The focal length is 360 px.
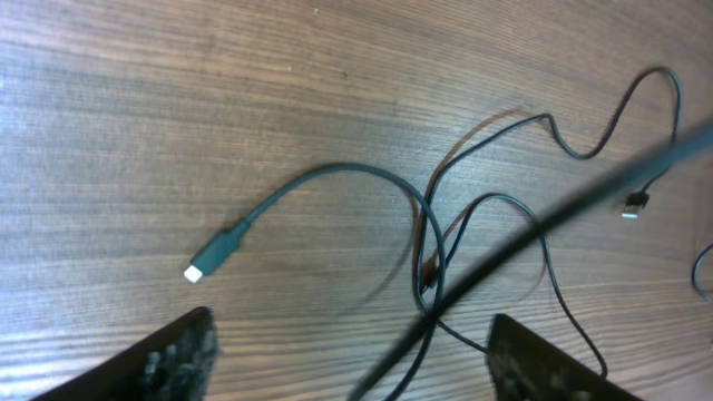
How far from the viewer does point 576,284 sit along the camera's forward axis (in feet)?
1.08

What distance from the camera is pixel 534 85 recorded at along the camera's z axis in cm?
26.1

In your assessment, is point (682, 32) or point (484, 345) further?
point (682, 32)

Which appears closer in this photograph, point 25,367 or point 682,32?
point 25,367

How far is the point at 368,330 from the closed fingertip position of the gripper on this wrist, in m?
0.15

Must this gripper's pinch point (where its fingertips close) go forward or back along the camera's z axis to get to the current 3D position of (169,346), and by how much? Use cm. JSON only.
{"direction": "back", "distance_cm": 2.3}

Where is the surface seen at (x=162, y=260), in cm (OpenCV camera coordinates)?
(-9.7, 2.9, 17.8)

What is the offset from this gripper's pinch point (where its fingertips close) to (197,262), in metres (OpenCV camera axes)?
(-0.081, -0.003, 0.089)

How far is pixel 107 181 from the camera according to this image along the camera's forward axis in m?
0.16

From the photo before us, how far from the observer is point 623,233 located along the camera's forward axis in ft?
1.13

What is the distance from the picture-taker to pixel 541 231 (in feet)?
0.97

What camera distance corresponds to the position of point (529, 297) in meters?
0.30

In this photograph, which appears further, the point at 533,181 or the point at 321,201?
the point at 533,181

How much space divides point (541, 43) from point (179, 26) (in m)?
0.23

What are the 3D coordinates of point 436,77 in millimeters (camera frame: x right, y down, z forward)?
(49, -77, 225)

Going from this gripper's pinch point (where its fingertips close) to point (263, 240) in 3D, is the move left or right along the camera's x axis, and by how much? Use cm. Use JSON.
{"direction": "left", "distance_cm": 5.1}

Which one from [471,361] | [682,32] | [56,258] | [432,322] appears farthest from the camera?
[682,32]

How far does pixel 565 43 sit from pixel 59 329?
14.01 inches

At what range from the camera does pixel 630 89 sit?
12.12 inches

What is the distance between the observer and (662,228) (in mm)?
375

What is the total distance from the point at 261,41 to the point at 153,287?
5.28 inches

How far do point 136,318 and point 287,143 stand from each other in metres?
0.12

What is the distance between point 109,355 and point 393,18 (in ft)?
0.76

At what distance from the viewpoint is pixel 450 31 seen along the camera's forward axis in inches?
8.76

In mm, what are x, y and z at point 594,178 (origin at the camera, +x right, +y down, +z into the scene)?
(206, -20, 311)

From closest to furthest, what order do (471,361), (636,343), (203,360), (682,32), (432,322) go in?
(203,360), (432,322), (471,361), (682,32), (636,343)
